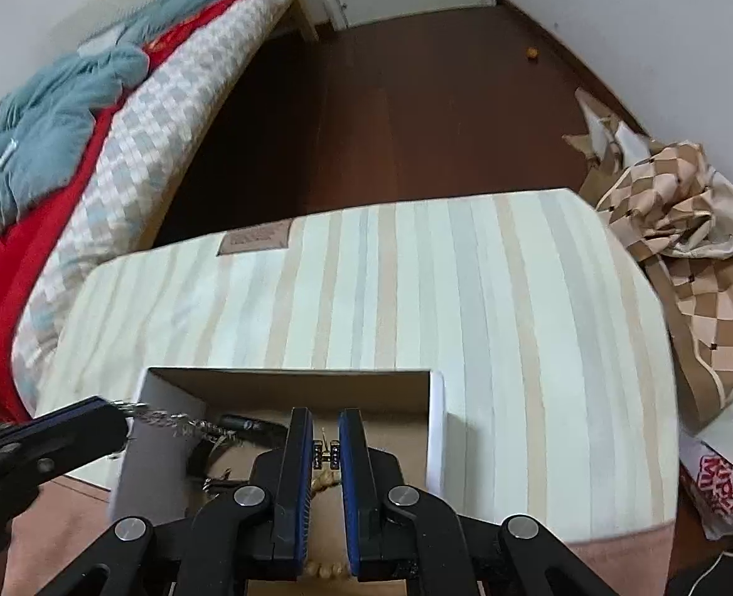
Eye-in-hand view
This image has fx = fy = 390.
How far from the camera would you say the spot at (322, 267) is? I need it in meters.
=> 0.307 m
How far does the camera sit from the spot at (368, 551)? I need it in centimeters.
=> 6.3 cm
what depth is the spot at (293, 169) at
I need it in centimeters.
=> 114.1 cm
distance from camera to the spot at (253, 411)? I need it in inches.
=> 9.8 in
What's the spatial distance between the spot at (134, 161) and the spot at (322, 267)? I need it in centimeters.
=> 45.5 cm
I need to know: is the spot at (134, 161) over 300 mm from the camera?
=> yes
